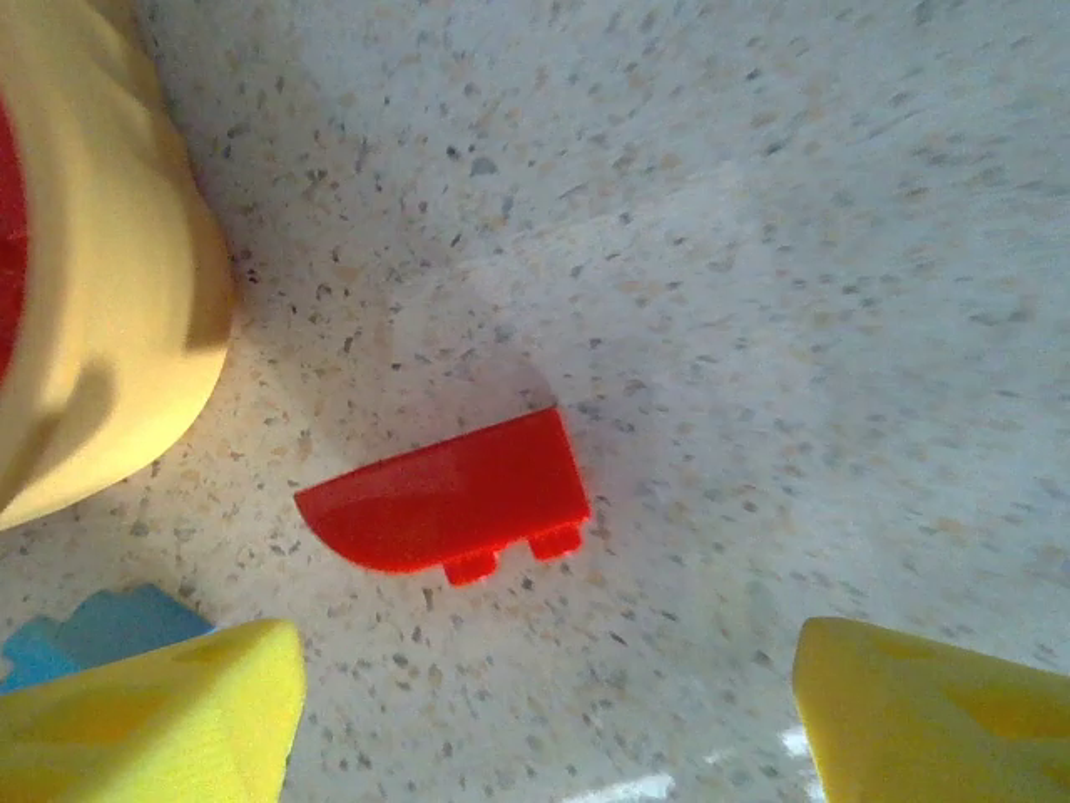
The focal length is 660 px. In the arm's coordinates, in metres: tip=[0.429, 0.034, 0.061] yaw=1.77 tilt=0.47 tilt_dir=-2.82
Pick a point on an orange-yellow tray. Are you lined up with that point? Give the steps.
Orange-yellow tray: pixel (101, 333)
Where the gripper would land: (559, 572)
Error right in the picture ≈ -0.059 m
Error up in the picture ≈ 0.046 m
Picture right, in the arm's axes = (cos(yaw), sin(yaw)) = (cos(1.77), sin(1.77)) = (-0.198, 0.980)
Picture up, in the arm's axes = (-sin(yaw), cos(yaw)) = (-0.980, -0.198)
Move = error right * picture right + error up * picture up = -0.059 * (-0.198, 0.980) + 0.046 * (-0.980, -0.198) = (-0.033, -0.067) m
New position = tip + move = (0.429, 0.034) + (-0.033, -0.067) = (0.396, -0.033) m
Length of the move = sqrt((-0.033)^2 + (-0.067)^2) = 0.075 m
Lined up (within 0.02 m)? 0.075 >= 0.02, so no
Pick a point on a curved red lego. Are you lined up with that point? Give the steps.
Curved red lego: pixel (443, 497)
Where the gripper would land: (559, 572)
Error right in the picture ≈ -0.018 m
Error up in the picture ≈ 0.020 m
Picture right, in the arm's axes = (cos(yaw), sin(yaw)) = (cos(1.77), sin(1.77)) = (-0.198, 0.980)
Picture up, in the arm's axes = (-sin(yaw), cos(yaw)) = (-0.980, -0.198)
Move = error right * picture right + error up * picture up = -0.018 * (-0.198, 0.980) + 0.020 * (-0.980, -0.198) = (-0.016, -0.022) m
New position = tip + move = (0.429, 0.034) + (-0.016, -0.022) = (0.413, 0.012) m
Length of the move = sqrt((-0.016)^2 + (-0.022)^2) = 0.027 m
Lined up (within 0.02 m)? 0.027 >= 0.02, so no
